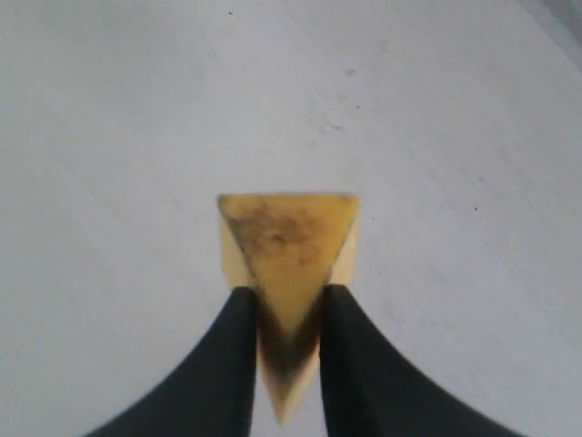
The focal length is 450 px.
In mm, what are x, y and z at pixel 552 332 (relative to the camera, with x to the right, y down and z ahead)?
(123, 62, 211)

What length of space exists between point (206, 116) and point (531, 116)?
0.512 ft

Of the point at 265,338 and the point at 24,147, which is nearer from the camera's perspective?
the point at 265,338

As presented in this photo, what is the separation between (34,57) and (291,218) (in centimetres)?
17.7

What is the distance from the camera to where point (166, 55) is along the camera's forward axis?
0.219 meters

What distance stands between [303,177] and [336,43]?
0.067 metres

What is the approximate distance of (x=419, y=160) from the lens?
0.216 m

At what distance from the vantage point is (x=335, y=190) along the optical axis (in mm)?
215

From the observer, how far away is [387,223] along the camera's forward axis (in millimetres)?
214

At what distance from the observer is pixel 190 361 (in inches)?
3.25

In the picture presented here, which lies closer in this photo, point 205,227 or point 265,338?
point 265,338

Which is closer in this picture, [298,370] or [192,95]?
[298,370]

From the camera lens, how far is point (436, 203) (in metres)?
0.215

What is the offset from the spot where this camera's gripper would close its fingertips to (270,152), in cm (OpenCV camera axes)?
(-0.8, -5.5, 9.6)

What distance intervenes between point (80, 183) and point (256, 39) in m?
0.110

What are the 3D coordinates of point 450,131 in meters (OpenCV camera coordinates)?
(0.078, -0.033, 0.217)

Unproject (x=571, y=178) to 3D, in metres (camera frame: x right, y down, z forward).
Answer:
(0.134, -0.010, 0.215)

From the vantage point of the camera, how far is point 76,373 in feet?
0.690

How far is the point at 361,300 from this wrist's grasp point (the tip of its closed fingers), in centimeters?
10.0

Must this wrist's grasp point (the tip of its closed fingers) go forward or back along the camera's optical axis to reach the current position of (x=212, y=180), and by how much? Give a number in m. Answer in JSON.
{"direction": "forward", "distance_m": 0.095}

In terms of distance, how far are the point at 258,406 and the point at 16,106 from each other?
0.658ft

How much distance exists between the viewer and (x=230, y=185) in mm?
215

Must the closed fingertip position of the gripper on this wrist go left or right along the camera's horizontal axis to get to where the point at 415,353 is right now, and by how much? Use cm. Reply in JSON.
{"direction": "right", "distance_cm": 5.9}

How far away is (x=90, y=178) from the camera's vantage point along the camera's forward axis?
216 mm

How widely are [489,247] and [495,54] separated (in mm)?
93
